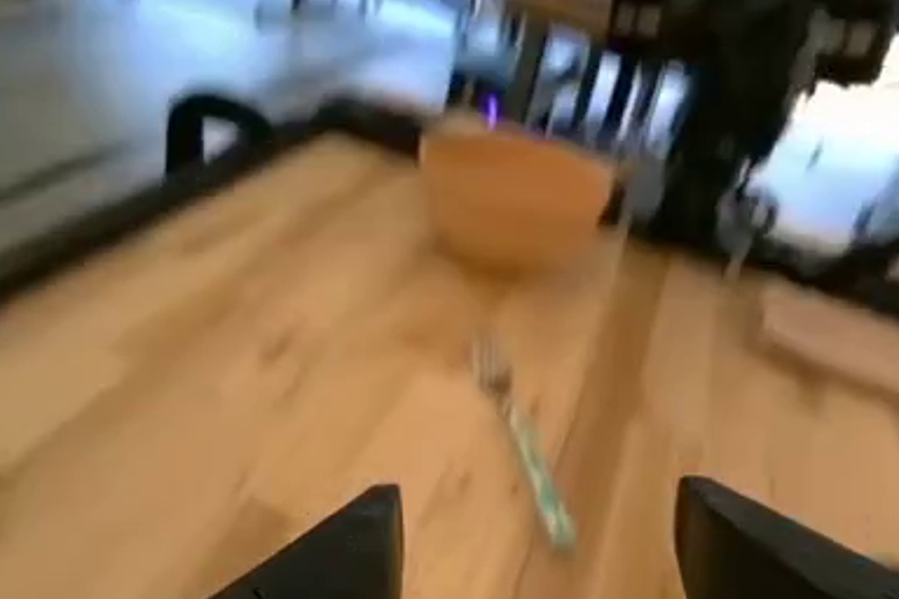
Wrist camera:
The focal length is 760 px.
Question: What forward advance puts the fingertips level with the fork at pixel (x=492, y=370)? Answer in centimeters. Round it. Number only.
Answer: 36

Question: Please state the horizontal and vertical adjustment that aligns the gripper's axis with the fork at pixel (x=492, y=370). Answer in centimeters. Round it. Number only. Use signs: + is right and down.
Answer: 1, 10

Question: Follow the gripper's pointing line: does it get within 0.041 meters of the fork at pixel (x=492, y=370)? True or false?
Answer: false

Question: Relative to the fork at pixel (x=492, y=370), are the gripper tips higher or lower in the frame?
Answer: lower

